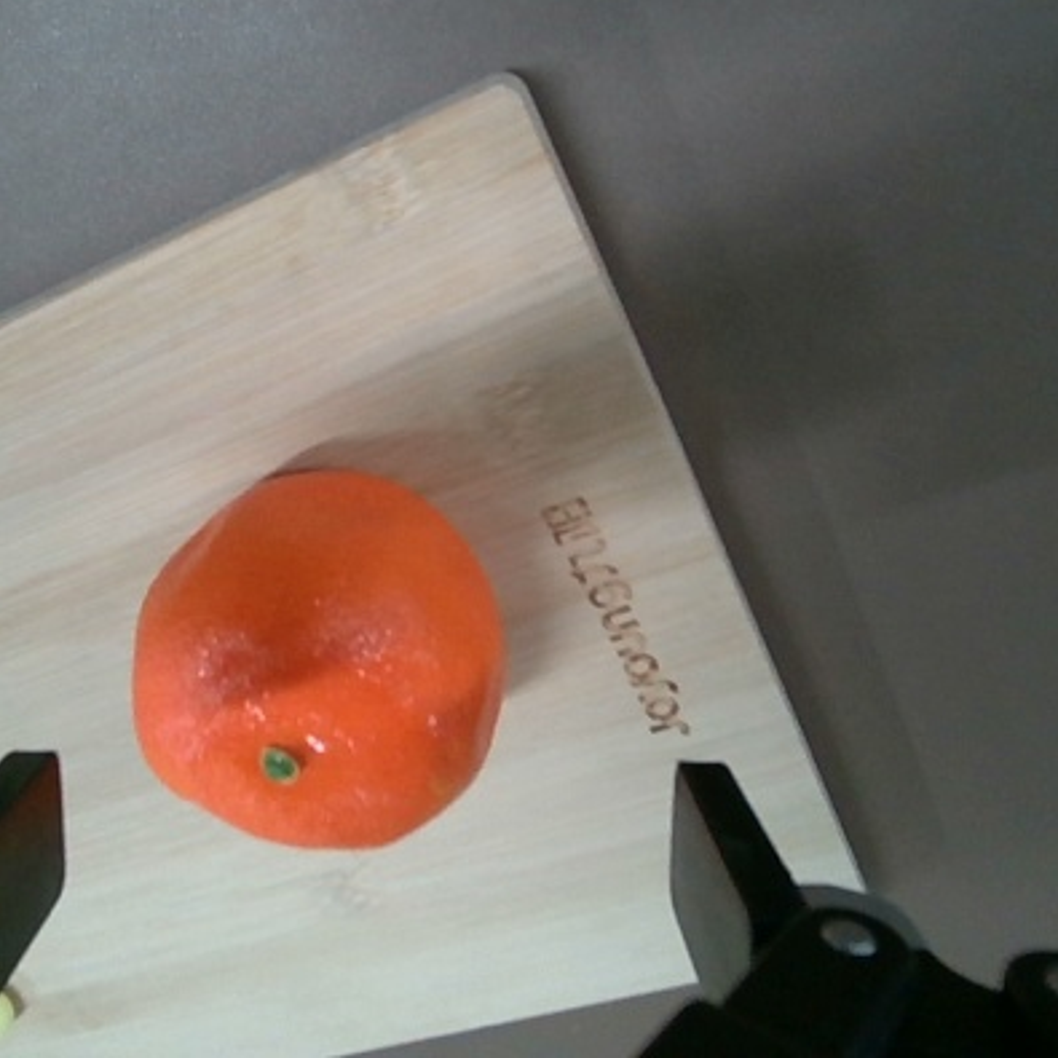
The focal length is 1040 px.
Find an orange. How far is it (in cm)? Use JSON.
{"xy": [320, 657], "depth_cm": 17.9}
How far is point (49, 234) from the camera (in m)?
0.223
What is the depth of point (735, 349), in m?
0.219
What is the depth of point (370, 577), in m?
0.187
